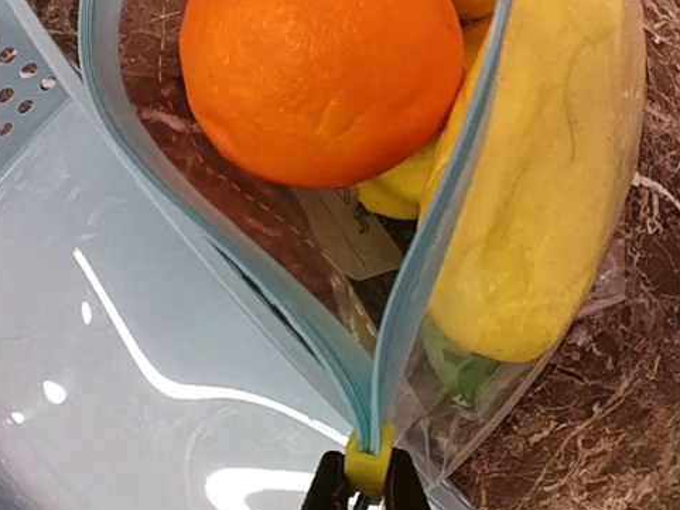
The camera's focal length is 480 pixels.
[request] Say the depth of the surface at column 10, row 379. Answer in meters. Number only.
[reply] 0.197
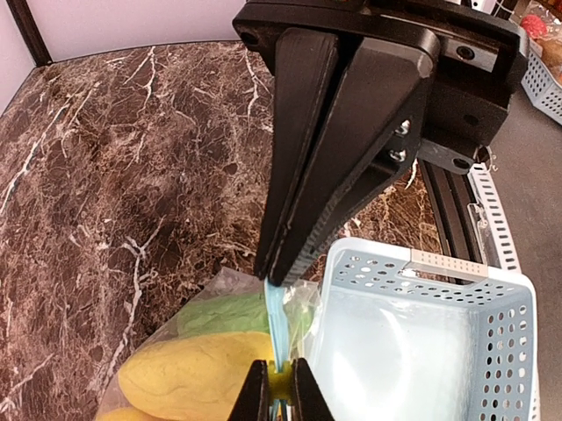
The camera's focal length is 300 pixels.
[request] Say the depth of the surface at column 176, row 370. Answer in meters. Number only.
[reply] 0.119
